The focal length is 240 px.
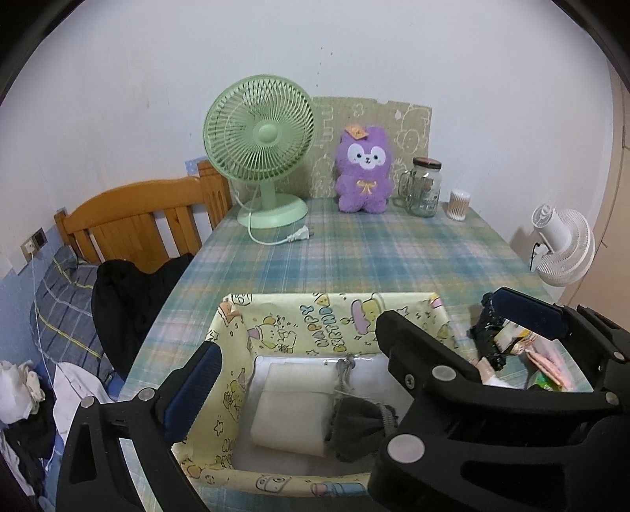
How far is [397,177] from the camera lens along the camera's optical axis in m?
0.611

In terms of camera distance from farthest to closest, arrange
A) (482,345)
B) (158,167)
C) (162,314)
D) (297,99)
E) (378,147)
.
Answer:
(158,167) → (378,147) → (297,99) → (162,314) → (482,345)

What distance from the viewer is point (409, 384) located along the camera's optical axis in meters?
0.065

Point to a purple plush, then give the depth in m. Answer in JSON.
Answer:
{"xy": [364, 173], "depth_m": 0.514}

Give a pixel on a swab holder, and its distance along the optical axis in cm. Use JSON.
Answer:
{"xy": [459, 205], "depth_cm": 52.7}

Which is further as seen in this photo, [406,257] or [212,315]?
[406,257]

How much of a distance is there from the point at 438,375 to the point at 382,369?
0.665 feet

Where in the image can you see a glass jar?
(423, 187)

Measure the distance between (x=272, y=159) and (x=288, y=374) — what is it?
14.21 inches

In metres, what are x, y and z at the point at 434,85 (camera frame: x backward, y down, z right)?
(-0.434, -0.499, 0.308)

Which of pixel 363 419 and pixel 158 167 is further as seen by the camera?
pixel 158 167

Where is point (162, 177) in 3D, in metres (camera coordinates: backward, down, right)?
(-0.588, -0.302, -0.476)

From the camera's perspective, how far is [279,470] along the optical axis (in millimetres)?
158

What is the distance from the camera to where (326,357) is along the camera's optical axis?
0.245 m

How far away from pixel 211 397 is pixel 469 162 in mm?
793

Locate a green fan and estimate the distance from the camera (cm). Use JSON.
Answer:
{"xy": [262, 158], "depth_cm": 39.0}

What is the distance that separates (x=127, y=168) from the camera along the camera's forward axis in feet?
1.811

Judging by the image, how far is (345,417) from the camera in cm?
16.4

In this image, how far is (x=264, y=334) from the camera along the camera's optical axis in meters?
0.229

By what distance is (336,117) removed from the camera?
51.8cm

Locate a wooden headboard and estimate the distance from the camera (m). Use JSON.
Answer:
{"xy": [134, 221], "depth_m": 0.649}

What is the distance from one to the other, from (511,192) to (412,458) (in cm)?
91.1

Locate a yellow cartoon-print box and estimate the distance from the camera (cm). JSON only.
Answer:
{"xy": [315, 323], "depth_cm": 21.7}
